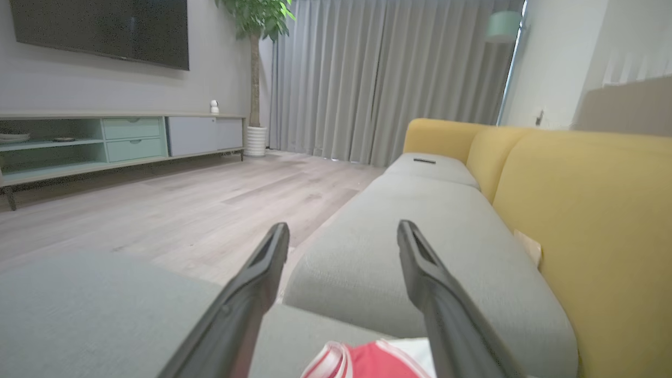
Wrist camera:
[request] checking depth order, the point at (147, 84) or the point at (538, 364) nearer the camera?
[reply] The point at (538, 364)
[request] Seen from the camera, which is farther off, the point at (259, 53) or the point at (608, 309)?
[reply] The point at (259, 53)
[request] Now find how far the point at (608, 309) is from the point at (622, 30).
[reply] 1.5 m
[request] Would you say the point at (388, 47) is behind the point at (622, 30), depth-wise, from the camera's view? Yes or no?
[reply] Yes
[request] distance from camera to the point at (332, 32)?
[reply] 3.6 m
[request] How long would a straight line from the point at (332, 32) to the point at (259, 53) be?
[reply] 1.0 m
